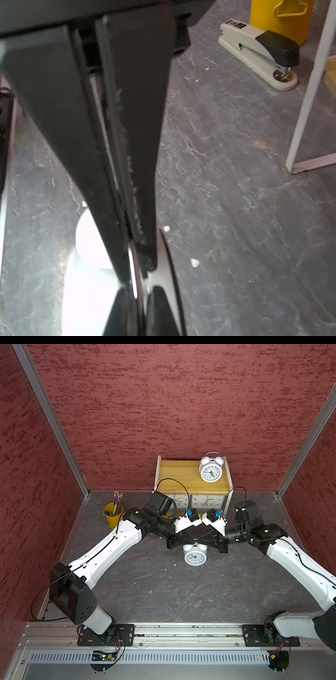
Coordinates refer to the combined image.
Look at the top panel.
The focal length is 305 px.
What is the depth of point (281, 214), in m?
0.351
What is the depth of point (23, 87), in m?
0.079
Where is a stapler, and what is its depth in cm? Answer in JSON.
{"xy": [260, 52], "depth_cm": 45.4}
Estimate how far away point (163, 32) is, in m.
0.083
